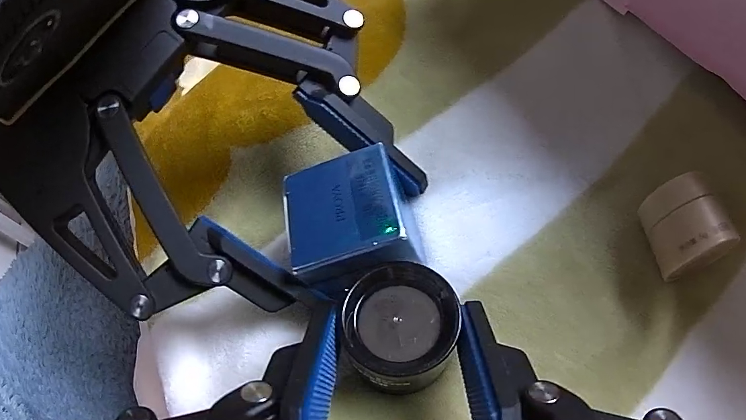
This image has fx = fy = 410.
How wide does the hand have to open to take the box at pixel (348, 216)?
I'd say 3.6 centimeters.
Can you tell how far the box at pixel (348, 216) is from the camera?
It's 11.5 centimeters away.
